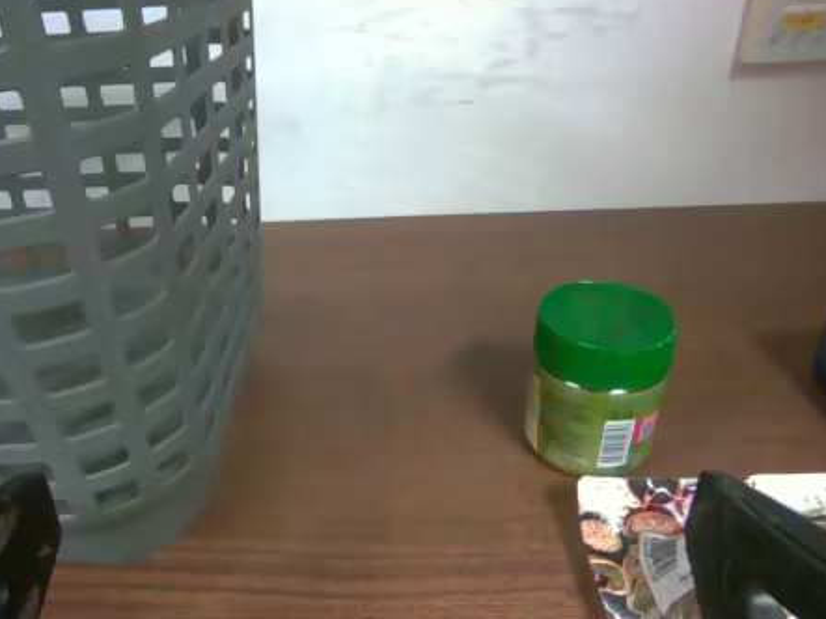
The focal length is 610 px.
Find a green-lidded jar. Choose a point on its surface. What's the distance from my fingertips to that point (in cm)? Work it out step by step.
Where the fingertips would meet: pixel (377, 503), depth ≈ 9.5 cm
Green-lidded jar: pixel (605, 332), depth ≈ 28.1 cm
Forward = object depth - fingertip depth = 28.1 - 9.5 = 18.6 cm
Right of the fingertips ≈ 10.6 cm
Down from the fingertips ≈ -1.1 cm
Straight-line distance = sqrt(forward^2 + right^2 + down^2) = sqrt(18.6^2 + 10.6^2 + (-1.1)^2) = 21.4 cm
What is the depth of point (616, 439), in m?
0.292
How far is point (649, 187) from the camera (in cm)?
60.9
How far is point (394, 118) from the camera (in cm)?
57.3
